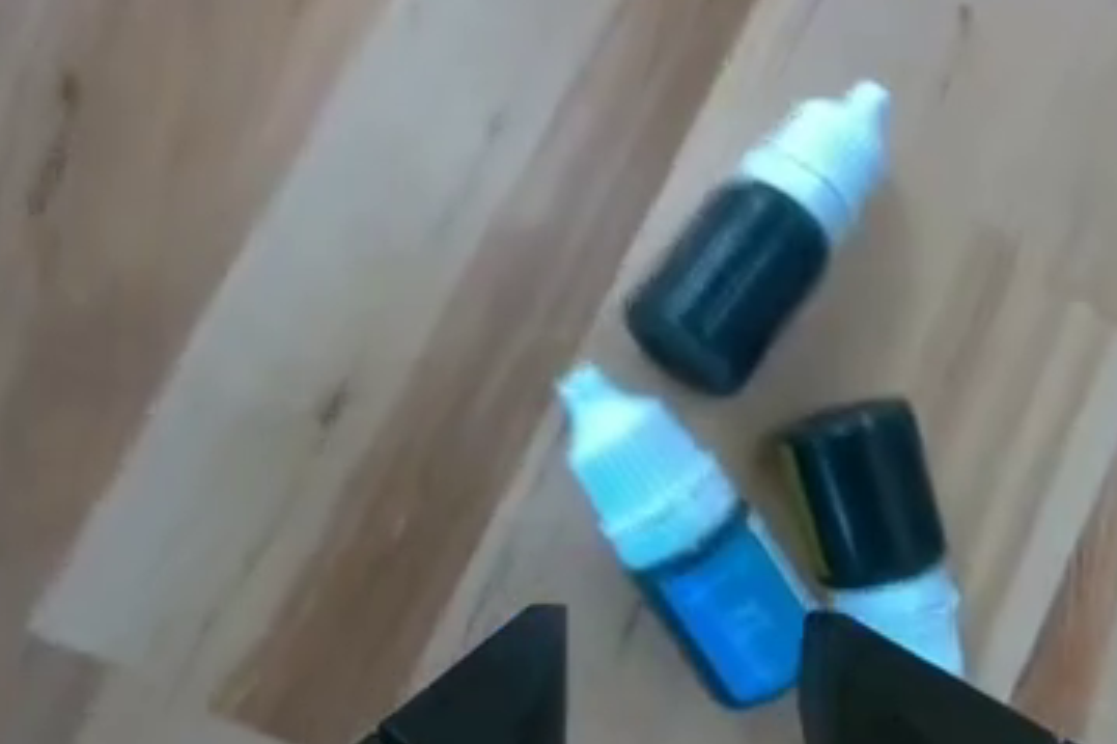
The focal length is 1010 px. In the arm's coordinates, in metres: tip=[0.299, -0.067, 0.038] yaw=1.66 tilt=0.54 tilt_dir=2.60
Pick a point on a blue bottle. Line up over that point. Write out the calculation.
Blue bottle: at (682, 543)
Spot straight below the gripper: (603, 639)
Error right in the picture ≈ 0.004 m
Error up in the picture ≈ 0.013 m
Picture right, in the arm's axes = (cos(yaw), sin(yaw)) = (cos(1.66), sin(1.66)) = (-0.089, 0.996)
Picture up, in the arm's axes = (-sin(yaw), cos(yaw)) = (-0.996, -0.089)
Move = error right · picture right + error up · picture up = 0.004 · (-0.089, 0.996) + 0.013 · (-0.996, -0.089) = (-0.013, 0.003) m
New position = tip + move = (0.299, -0.067) + (-0.013, 0.003) = (0.286, -0.064) m
Distance to move = √((-0.013)² + 0.003²) = 0.013 m
Lined up to begin with (within 0.02 m)? 0.013 < 0.02, so yes
